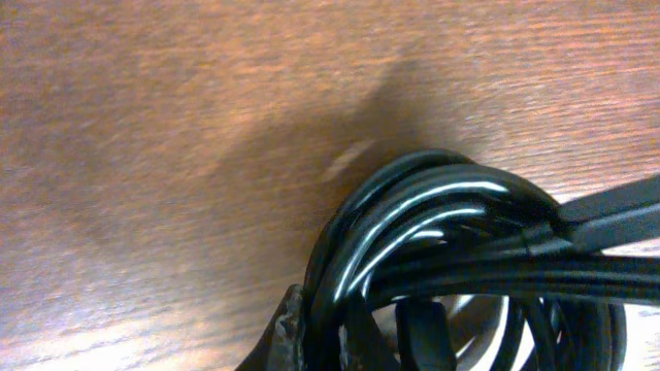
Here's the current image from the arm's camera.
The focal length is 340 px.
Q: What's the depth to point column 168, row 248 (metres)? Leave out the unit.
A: 0.108
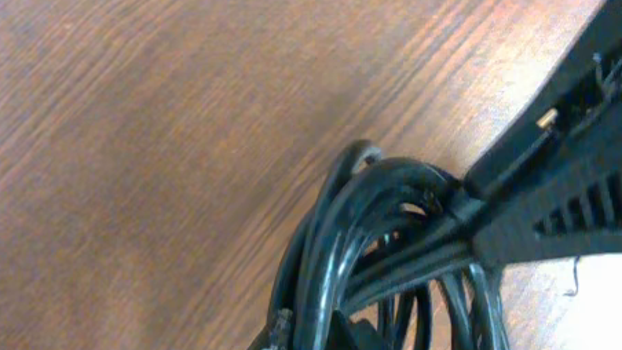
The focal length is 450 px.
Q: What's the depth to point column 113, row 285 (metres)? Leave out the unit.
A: 0.254
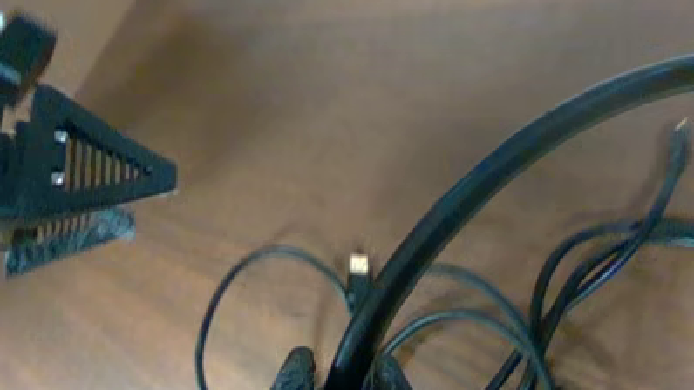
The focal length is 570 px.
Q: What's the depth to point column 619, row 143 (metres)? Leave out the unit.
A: 0.325
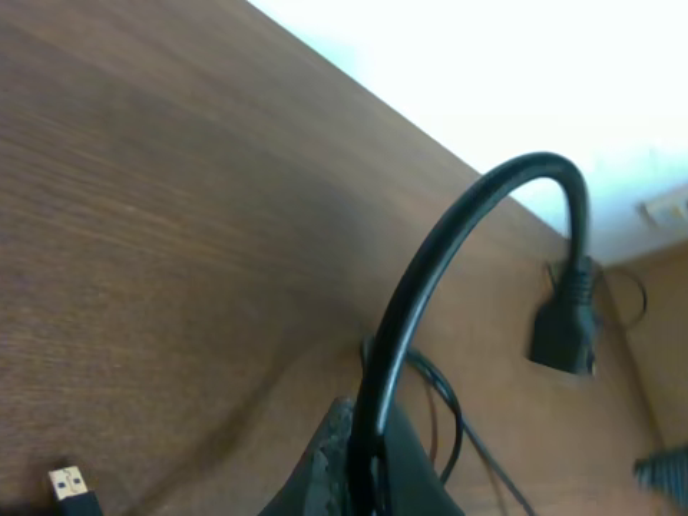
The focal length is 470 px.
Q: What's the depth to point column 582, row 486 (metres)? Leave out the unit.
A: 0.506
